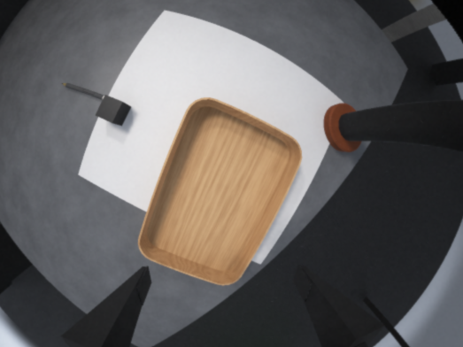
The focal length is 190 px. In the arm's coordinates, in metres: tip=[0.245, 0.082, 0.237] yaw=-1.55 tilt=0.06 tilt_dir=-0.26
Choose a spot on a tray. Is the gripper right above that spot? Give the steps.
Tray: at (218, 192)
Spot straight below the gripper: (213, 201)
Offset right in the picture ≈ 0.006 m
Offset up in the picture ≈ 0.014 m
Picture right, in the arm's axes = (cos(yaw), sin(yaw)) = (cos(-1.55), sin(-1.55)) = (0.021, -1.000)
Picture up, in the arm's axes = (-sin(yaw), cos(yaw)) = (1.000, 0.021)
Move = offset right × picture right + offset up × picture up = 0.006 × (0.021, -1.000) + 0.014 × (1.000, 0.021) = (0.014, -0.006) m
New position = tip + move = (0.245, 0.082) + (0.014, -0.006) = (0.259, 0.076) m
Distance to move = √(0.014² + (-0.006)²) = 0.015 m
Lined up (within 0.02 m)? 0.015 < 0.02, so yes
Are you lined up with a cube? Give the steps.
Cube: at (113, 110)
Spot straight below the gripper: (213, 201)
Offset right in the picture ≈ -0.148 m
Offset up in the picture ≈ 0.146 m
Picture right, in the arm's axes = (cos(yaw), sin(yaw)) = (cos(-1.55), sin(-1.55)) = (0.021, -1.000)
Picture up, in the arm's axes = (-sin(yaw), cos(yaw)) = (1.000, 0.021)
Move = offset right × picture right + offset up × picture up = -0.148 × (0.021, -1.000) + 0.146 × (1.000, 0.021) = (0.143, 0.151) m
New position = tip + move = (0.245, 0.082) + (0.143, 0.151) = (0.388, 0.233) m
Distance to move = √(0.143² + 0.151²) = 0.208 m
Lined up (within 0.02 m)? 0.208 ≥ 0.02, so no
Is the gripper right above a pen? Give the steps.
Pen: at (84, 90)
Spot straight below the gripper: (213, 201)
Offset right in the picture ≈ -0.227 m
Offset up in the picture ≈ 0.203 m
Picture right, in the arm's axes = (cos(yaw), sin(yaw)) = (cos(-1.55), sin(-1.55)) = (0.021, -1.000)
Picture up, in the arm's axes = (-sin(yaw), cos(yaw)) = (1.000, 0.021)
Move = offset right × picture right + offset up × picture up = -0.227 × (0.021, -1.000) + 0.203 × (1.000, 0.021) = (0.198, 0.231) m
New position = tip + move = (0.245, 0.082) + (0.198, 0.231) = (0.443, 0.313) m
Distance to move = √(0.198² + 0.231²) = 0.304 m
Lined up (within 0.02 m)? 0.304 ≥ 0.02, so no
